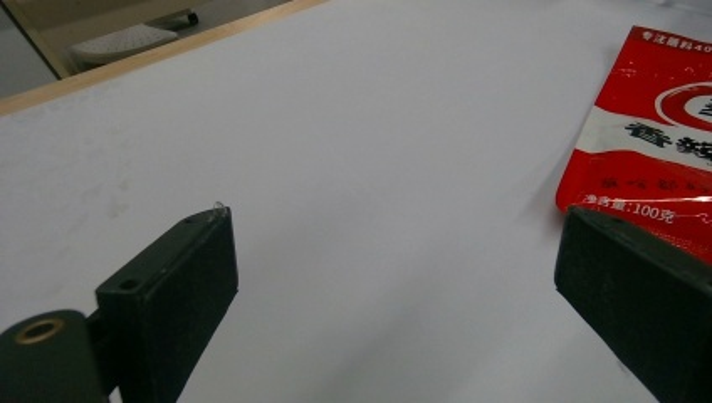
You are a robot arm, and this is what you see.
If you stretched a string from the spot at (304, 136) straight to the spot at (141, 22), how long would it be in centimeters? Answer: The straight-line distance between the spot at (304, 136) and the spot at (141, 22) is 125.7 cm.
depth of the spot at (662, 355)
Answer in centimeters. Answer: Along the camera's viewing axis, the spot at (662, 355) is 6.6 cm out.
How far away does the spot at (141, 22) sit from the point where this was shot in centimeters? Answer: The estimated depth of the spot at (141, 22) from the camera is 118.1 cm.
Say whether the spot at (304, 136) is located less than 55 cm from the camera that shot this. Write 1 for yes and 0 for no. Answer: 1
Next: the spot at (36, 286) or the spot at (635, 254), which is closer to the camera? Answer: For the spot at (36, 286) versus the spot at (635, 254), closer to the camera is the spot at (635, 254).
